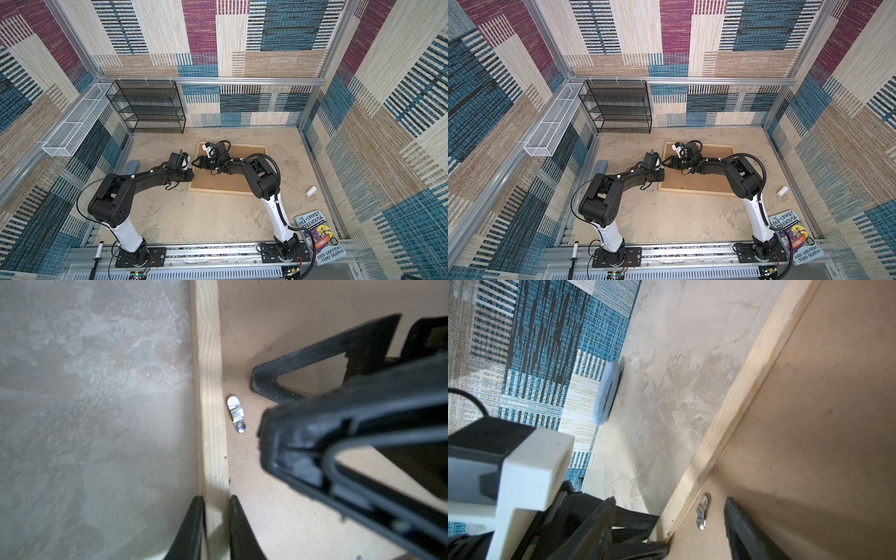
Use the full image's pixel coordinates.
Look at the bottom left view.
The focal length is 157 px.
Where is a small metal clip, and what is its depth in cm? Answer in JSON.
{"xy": [236, 414], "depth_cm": 10.8}
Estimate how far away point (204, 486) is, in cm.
9.0
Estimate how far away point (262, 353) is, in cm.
12.1
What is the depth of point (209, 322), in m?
0.097
